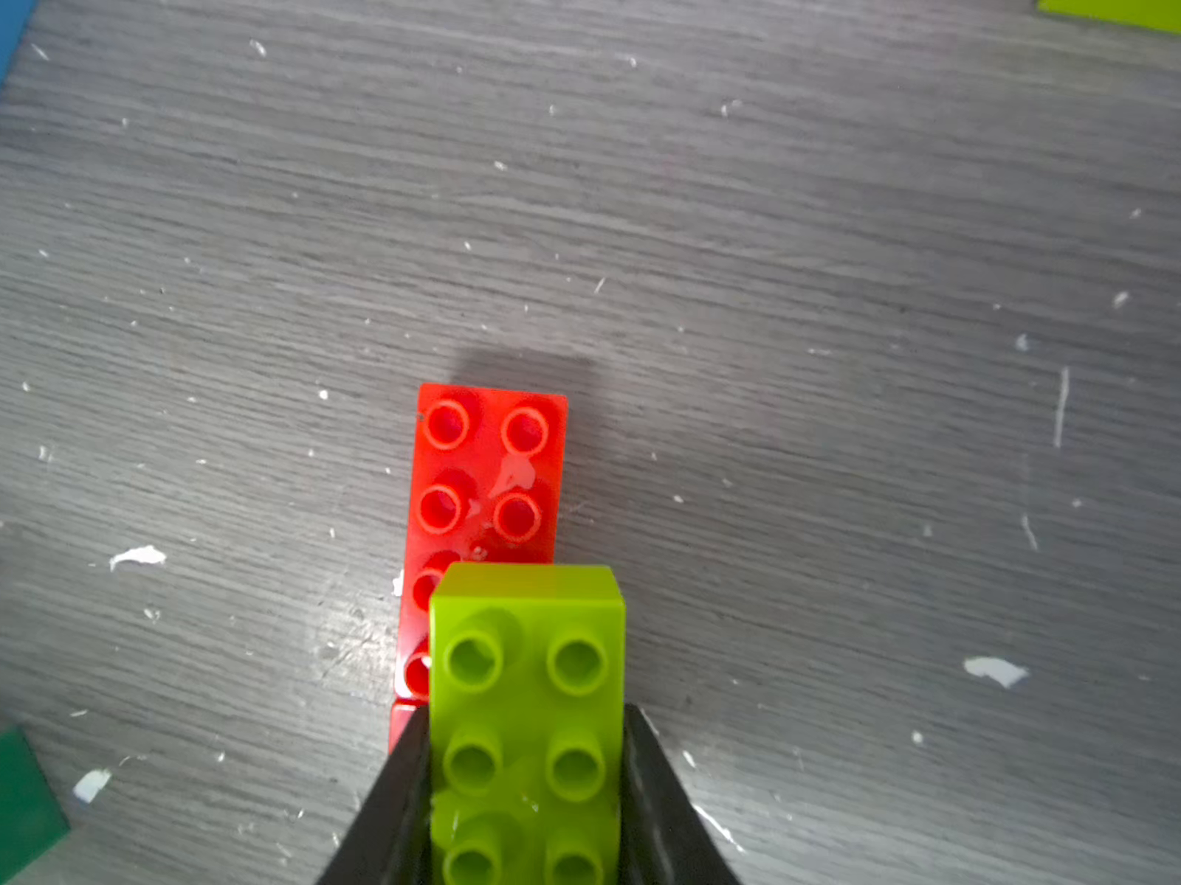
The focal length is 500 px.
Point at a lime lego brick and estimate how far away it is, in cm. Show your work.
Location: (528, 625)
Endpoints: (431, 723), (622, 723)
Apparent span = 622 − 431 = 191 px
Physical span ≈ 2.8 cm
Distance from the camera = focal length × physical span ÷ apparent span = 500 × 2.8 ÷ 191 = 7.3 cm
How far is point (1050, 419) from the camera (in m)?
0.108
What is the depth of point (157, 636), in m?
0.131
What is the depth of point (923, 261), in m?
0.110
